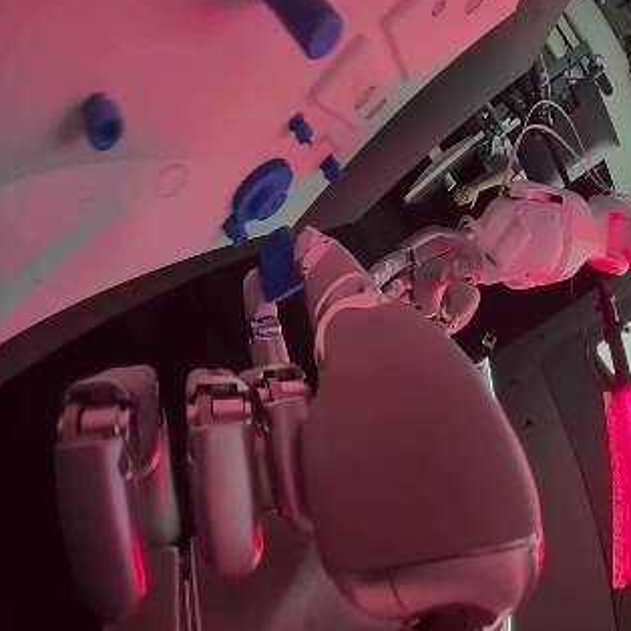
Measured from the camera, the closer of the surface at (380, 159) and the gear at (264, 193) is the gear at (264, 193).
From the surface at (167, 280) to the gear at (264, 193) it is 12.8 cm.
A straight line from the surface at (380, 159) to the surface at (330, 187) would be 11.1 cm long.
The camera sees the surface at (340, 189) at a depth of 42.9 cm.
